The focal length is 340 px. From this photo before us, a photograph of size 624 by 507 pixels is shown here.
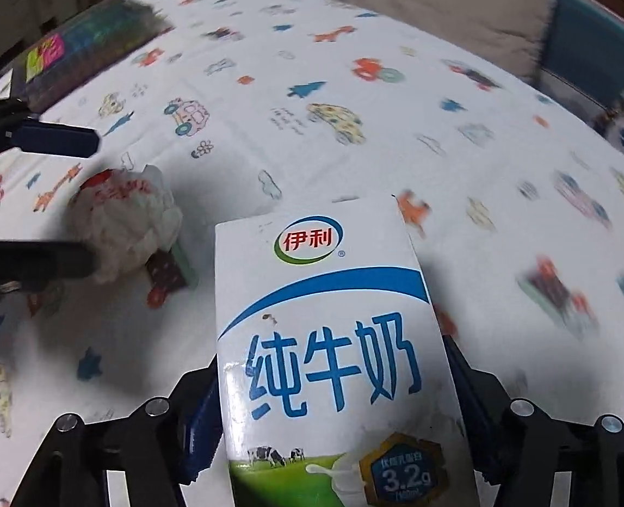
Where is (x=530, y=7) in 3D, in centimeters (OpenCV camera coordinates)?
(53.7, -63.1, 53.9)

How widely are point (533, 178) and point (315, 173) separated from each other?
5.61 inches

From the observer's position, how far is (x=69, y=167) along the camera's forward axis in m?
0.21

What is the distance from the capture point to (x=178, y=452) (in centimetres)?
6.5

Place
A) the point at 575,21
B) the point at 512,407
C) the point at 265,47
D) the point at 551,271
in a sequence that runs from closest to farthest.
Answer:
the point at 512,407 → the point at 551,271 → the point at 265,47 → the point at 575,21

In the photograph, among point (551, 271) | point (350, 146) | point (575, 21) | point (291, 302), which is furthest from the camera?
point (575, 21)

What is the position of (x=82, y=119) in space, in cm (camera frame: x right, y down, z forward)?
(-22.0, -12.4, 24.4)

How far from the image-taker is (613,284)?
141mm

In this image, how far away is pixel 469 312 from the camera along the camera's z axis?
0.14 meters

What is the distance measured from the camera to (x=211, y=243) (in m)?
0.17

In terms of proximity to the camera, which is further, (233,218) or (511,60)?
(511,60)

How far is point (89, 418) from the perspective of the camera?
0.399 ft

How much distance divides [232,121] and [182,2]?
14.94 inches

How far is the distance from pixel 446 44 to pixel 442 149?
0.18m

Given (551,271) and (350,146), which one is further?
(350,146)

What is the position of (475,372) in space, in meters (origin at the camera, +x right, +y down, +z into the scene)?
(0.046, 0.035, 0.084)

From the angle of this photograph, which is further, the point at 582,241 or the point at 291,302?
the point at 582,241

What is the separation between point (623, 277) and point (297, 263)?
204mm

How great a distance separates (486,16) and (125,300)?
37.18 inches

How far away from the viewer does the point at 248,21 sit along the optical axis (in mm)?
309

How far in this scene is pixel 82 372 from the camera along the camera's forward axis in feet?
0.44

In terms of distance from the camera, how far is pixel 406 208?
171 mm

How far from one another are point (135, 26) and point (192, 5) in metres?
0.13
